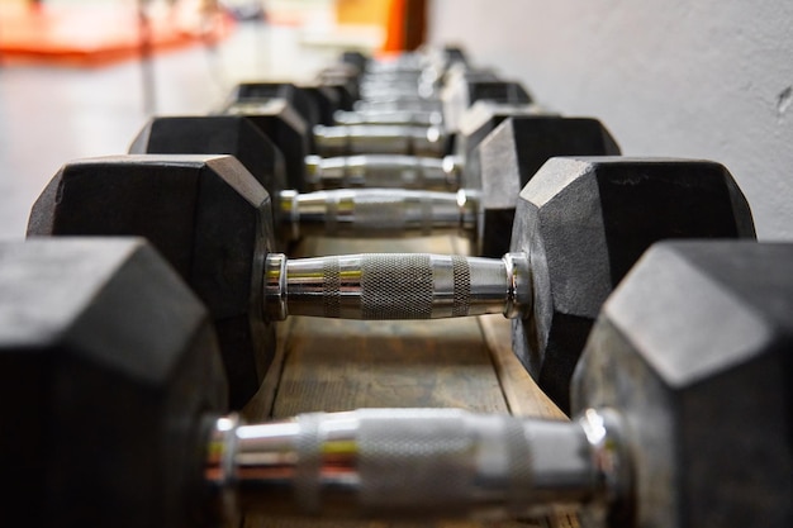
Check whether the width of the chrome dumbbell handle near (414, 462) is under 19mm.
No
Check whether the width of the knurled grip near (394, 286) is under 74mm.
Yes
Can you estimate how long the knurled grip near (394, 286) is, in millimeters?
129mm
Identify whichever of the knurled grip near (394, 286) and the chrome dumbbell handle near (414, 462) lies farther from the camera.
The knurled grip
So how long's the chrome dumbbell handle near (414, 462), in millimeters?
148mm
Work out how far the hexagonal dumbbell head near (185, 234) is from the knurled grip near (394, 286). [millimeters]
117mm
